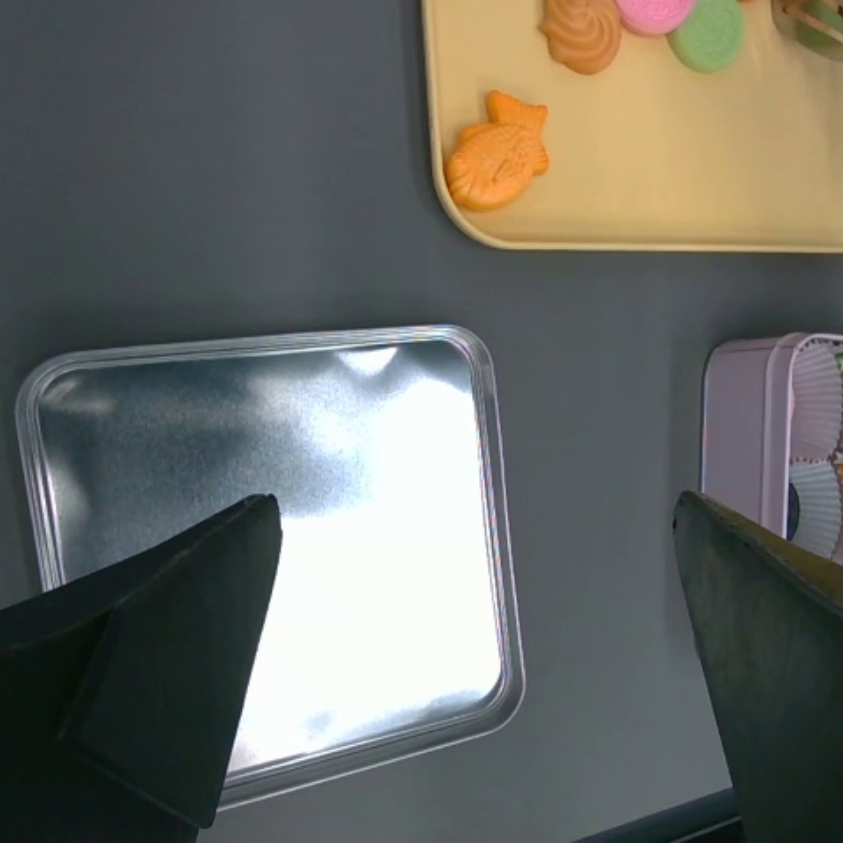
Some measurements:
Please estimate how far the fish-shaped orange cookie lies ahead of the gripper tips along its pointing axis. Give it in cm.

~19.5 cm

Please estimate how far the yellow tray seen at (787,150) lies ahead of the gripper tips along its pointing axis. Give it in cm.

~27.8 cm

is the gripper right of the yellow tray
Return a boolean.

False

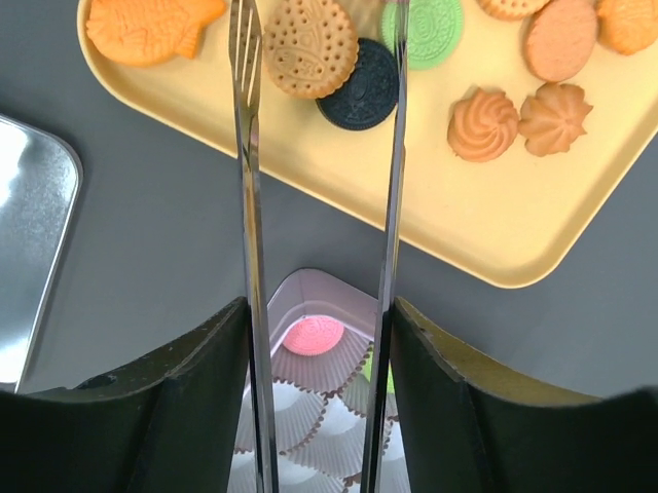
Please estimate how far the fish-shaped cookie seen at (138,33) lies ahead of the gripper tips along its pointing axis. Give it in cm.

~11.4 cm

Please estimate how far the yellow tray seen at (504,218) lies ahead of the gripper tips along its pointing axis. Give it in cm.

~10.5 cm

is the gripper right of the black cookie seen at (366,98)
Return a boolean.

False

